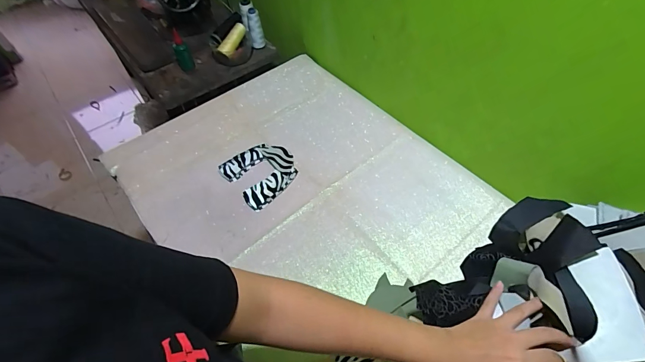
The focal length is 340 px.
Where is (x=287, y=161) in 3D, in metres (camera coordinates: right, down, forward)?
(-0.078, -0.043, 0.752)

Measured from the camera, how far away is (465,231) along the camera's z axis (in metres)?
0.65

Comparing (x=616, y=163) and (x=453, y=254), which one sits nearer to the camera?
(x=616, y=163)

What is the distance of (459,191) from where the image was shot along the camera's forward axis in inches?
27.36

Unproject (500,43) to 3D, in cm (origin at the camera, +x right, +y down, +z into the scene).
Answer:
(29.4, -22.7, 55.4)

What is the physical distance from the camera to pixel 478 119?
2.163 feet

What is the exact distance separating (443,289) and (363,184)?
1.006ft

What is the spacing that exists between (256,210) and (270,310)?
36.8 centimetres

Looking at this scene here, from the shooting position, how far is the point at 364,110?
2.799 ft

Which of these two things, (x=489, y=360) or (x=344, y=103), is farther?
(x=344, y=103)

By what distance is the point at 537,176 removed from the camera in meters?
0.61

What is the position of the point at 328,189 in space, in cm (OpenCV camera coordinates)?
(1.2, 1.7, 71.4)

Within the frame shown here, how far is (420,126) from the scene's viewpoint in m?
0.79

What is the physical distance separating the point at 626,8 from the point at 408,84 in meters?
0.40

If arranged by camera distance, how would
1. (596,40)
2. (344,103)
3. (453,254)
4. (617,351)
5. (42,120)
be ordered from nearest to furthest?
(617,351) → (596,40) → (453,254) → (344,103) → (42,120)

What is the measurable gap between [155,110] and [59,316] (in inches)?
67.99

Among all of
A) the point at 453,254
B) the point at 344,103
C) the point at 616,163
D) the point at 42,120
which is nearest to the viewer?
the point at 616,163

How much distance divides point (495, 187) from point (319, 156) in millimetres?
378

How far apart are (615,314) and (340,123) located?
2.028 ft

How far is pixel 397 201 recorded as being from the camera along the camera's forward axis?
0.69 meters

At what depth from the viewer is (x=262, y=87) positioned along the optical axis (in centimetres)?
92.0

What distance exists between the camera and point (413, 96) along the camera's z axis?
76.7 centimetres

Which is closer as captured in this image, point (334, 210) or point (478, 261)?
point (478, 261)
